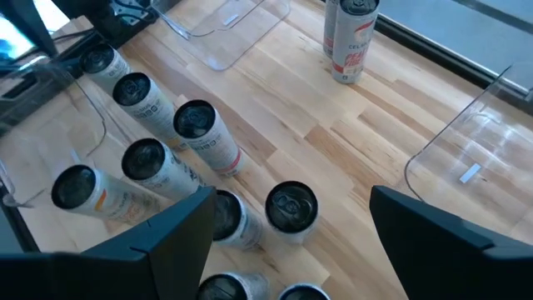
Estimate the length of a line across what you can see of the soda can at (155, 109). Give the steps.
Actual span ≈ 5.2 cm
Edge pixels: (143, 125), (166, 97)
Apparent span = √((166 - 143)² + (125 - 97)²) = 36 px
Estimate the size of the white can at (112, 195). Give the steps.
Actual span ≈ 15.6 cm
Edge pixels: (54, 183), (159, 205)
Apparent span = √((159 - 54)² + (205 - 183)²) = 107 px
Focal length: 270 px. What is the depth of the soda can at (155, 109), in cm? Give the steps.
Depth = focal length · actual span / apparent span = 270 · 5.2 / 36 = 39.0 cm
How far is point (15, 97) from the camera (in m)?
0.556
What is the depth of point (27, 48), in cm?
65.4
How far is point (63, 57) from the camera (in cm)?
59.9
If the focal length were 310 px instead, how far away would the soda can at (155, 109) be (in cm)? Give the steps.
Depth = focal length · actual span / apparent span = 310 · 5.2 / 36 = 44.8 cm
